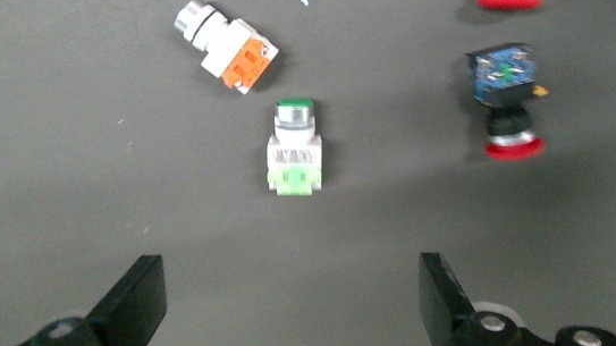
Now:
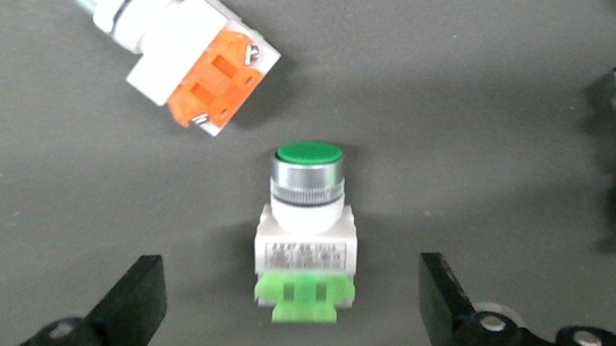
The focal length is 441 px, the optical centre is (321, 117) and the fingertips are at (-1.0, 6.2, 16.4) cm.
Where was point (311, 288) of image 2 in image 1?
[298, 175]
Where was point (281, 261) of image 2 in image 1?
[281, 159]
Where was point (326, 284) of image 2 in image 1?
[305, 172]
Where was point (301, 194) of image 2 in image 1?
[291, 123]
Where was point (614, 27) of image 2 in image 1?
[462, 31]
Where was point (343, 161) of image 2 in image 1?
[314, 107]
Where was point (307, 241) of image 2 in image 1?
[294, 149]
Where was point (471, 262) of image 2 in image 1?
[390, 167]
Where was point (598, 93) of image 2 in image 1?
[457, 68]
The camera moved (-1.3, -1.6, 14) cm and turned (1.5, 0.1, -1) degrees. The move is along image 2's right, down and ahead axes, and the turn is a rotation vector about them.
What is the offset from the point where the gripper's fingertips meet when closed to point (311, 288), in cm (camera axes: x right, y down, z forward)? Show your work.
Match in image 1: (298, 175)
Lens distortion: small
Corrected for the turn = (298, 175) rotated by (-1.5, -0.1, 1) degrees = (296, 186)
Parallax in y = 186 - 288 = -102 px
Pixels from centre = 186 - 117 = 69 px
Depth = (focal length · move down - pixels from centre · move ahead) / parallax = (441 · (-1.6) - 69 · 14) / (-102) = (-705.6 - 966) / (-102) = -1671.6 / (-102) = 16.4 cm
Right of the camera = (x - centre x) · depth / focal length = (311 - 321) · 16.4 / 441 = -0.4 cm
Down from the camera = (y - centre y) · depth / focal length = (288 - 117) · 16.4 / 441 = 6.4 cm
Offset = (right, down, depth) - fingertips = (-0.4, 6.4, 16.4) - (-1.0, 6.2, 16.4) = (0.6, 0.2, 0.0) cm
Between the fingers? yes
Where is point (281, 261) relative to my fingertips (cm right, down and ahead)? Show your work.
Match in image 1: (281, 159)
Lens distortion: small
Corrected for the turn = (281, 159) rotated by (-1.5, -0.1, 1) degrees = (279, 170)
Parallax in y = 170 - 261 = -91 px
Pixels from centre = 170 - 117 = 53 px
Depth = (focal length · move down - pixels from centre · move ahead) / parallax = (441 · (-1.6) - 53 · 14) / (-91) = (-705.6 - 742) / (-91) = -1447.6 / (-91) = 15.9 cm
Right of the camera = (x - centre x) · depth / focal length = (281 - 321) · 15.9 / 441 = -1.4 cm
Down from the camera = (y - centre y) · depth / focal length = (261 - 117) · 15.9 / 441 = 5.2 cm
Offset = (right, down, depth) - fingertips = (-1.4, 5.2, 15.9) - (-1.0, 6.2, 16.4) = (-0.4, -1.0, -0.5) cm
Between the fingers? maybe
